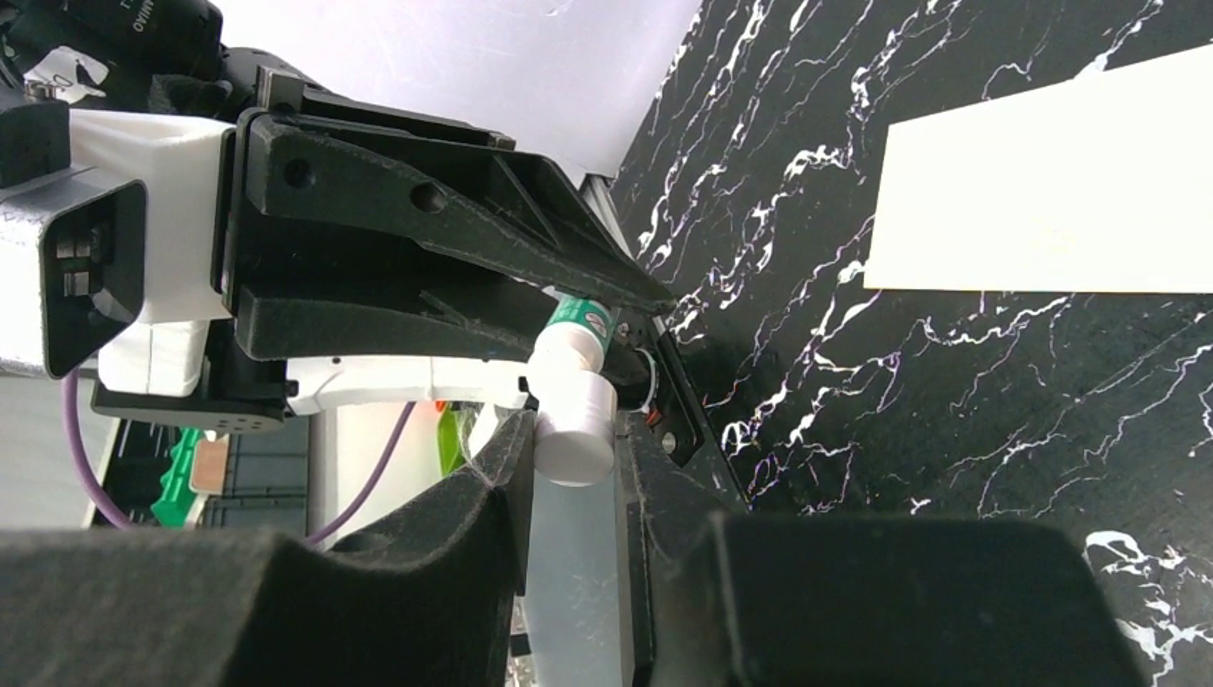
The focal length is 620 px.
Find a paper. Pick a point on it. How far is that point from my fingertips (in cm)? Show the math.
Where the fingertips would meet: pixel (574, 423), depth ~ 14.9 cm
Paper: pixel (1046, 185), depth ~ 32.4 cm
Ahead = object depth - fingertip depth = 32.4 - 14.9 = 17.5 cm
Right of the fingertips ~ 23.9 cm
Down from the fingertips ~ -10.4 cm
Distance = sqrt(ahead**2 + right**2 + down**2) = sqrt(17.5**2 + 23.9**2 + (-10.4)**2) = 31.4 cm
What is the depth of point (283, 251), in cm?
17.8
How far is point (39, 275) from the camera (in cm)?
12.9
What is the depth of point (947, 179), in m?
0.372
